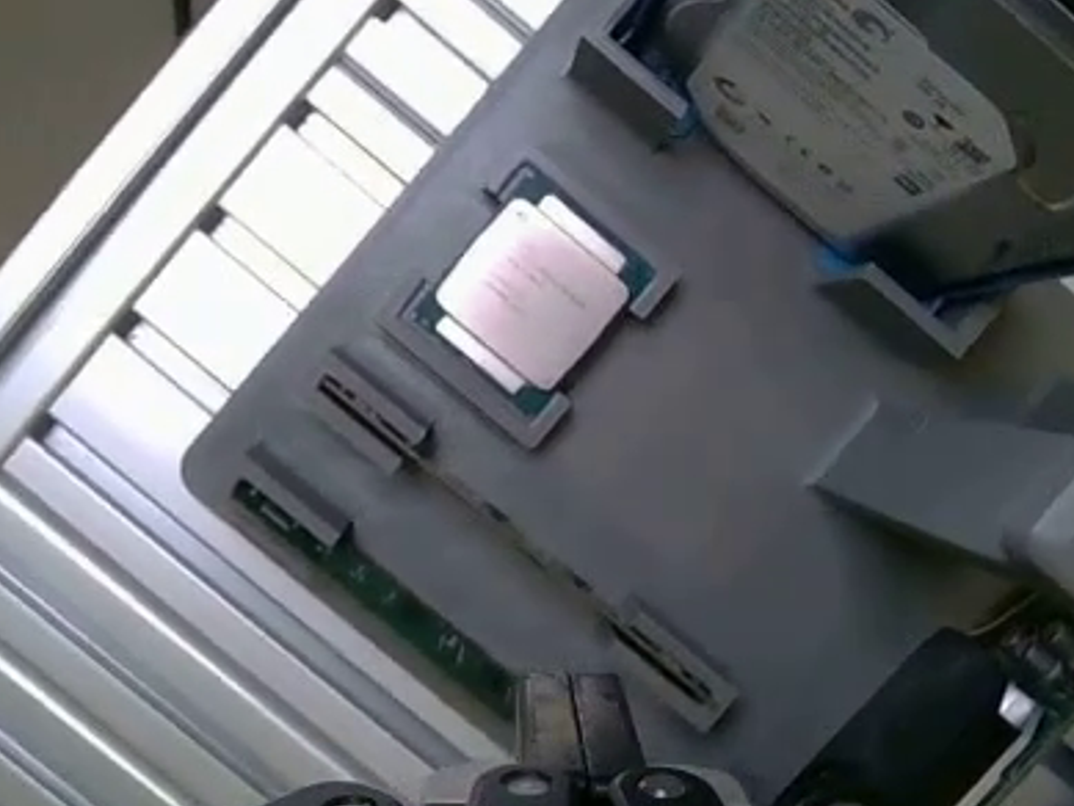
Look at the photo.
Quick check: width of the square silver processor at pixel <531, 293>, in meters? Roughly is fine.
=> 0.04 m
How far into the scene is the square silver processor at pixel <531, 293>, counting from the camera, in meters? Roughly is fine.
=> 0.30 m
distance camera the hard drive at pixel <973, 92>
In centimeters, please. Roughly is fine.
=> 19 cm
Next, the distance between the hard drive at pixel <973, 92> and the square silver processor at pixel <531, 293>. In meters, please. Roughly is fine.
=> 0.13 m
